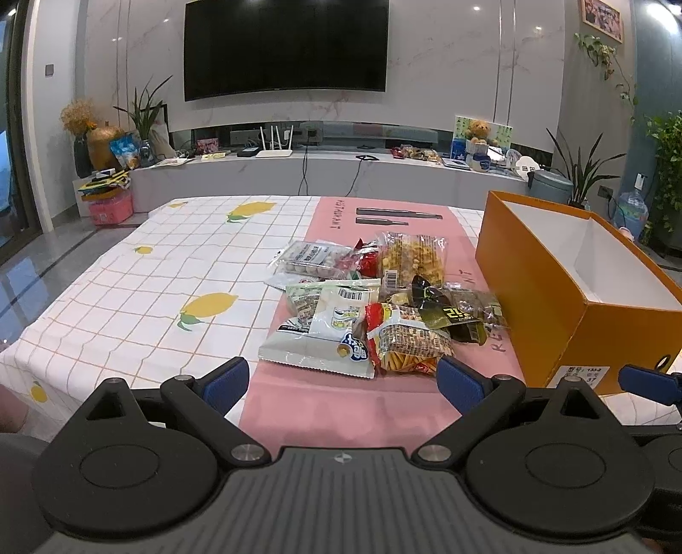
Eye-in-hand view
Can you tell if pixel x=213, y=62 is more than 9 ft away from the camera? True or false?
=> false
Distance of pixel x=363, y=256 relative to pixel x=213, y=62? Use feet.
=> 5.7 ft
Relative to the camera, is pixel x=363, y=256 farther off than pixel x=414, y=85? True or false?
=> false
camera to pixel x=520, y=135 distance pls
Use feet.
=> 5.2 ft
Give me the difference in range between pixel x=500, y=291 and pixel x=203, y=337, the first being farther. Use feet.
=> 0.2 ft
